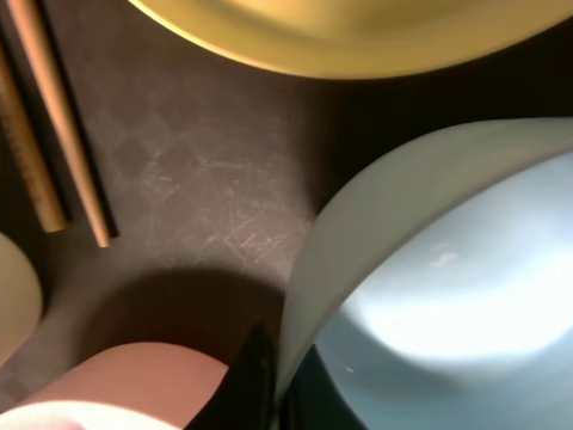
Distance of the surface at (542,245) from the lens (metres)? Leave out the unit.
0.123
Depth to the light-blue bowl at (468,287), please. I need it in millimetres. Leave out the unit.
130
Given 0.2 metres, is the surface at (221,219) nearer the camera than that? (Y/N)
Y
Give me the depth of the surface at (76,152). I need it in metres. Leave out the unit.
0.131
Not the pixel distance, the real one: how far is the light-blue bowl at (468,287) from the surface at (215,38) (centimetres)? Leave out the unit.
11.1
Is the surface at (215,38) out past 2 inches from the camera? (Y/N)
Y
